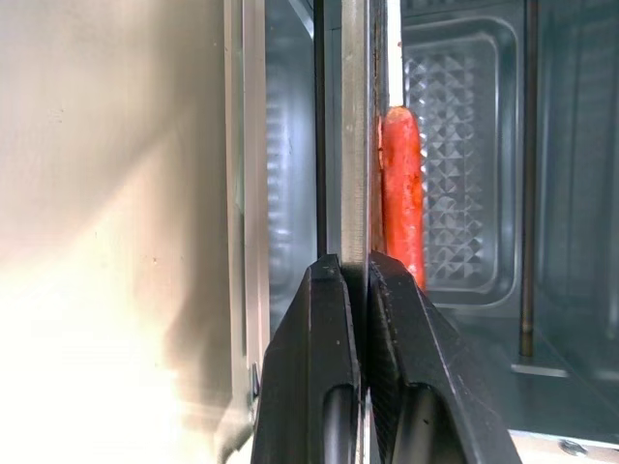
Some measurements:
Which one is farther, camera-wise: the spot at pixel (387, 224) or the spot at pixel (375, 408)?
The spot at pixel (387, 224)
What's the depth of the spot at pixel (355, 188) in this frame in cm?
Roughly 7.9 centimetres
Which sits closer to the camera, the spot at pixel (339, 275) or the spot at pixel (115, 161), in this frame?
The spot at pixel (339, 275)
Estimate depth: the spot at pixel (346, 230). Use cm.
Roughly 8.0 centimetres
Give me the depth of the spot at pixel (127, 188). Use cm.
Roughly 17.5 centimetres
